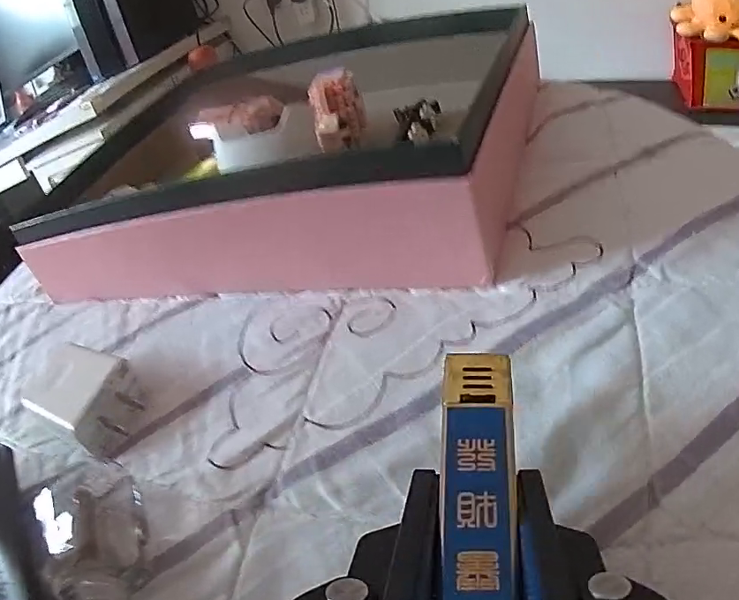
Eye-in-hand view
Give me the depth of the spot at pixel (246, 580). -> 134 millimeters.
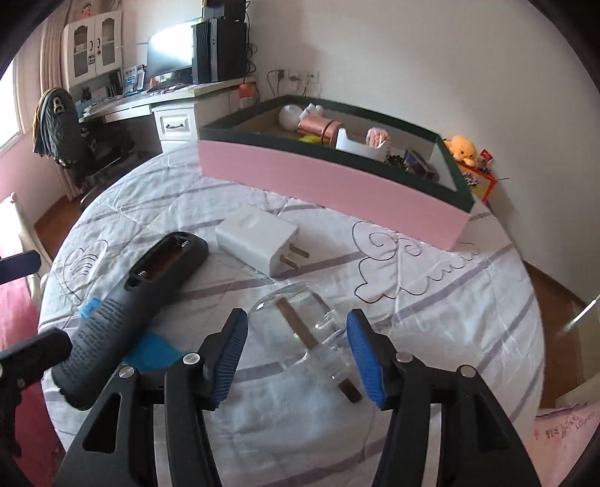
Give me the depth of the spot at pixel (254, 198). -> 213 millimeters.
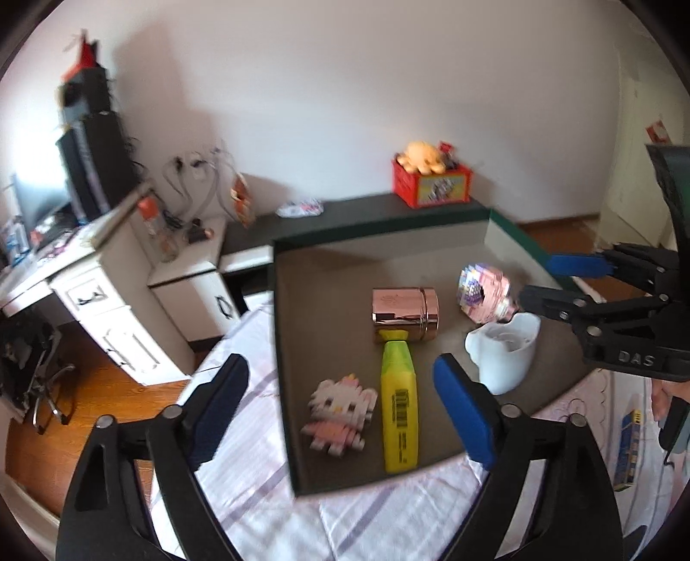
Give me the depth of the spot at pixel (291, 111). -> 902 millimeters.
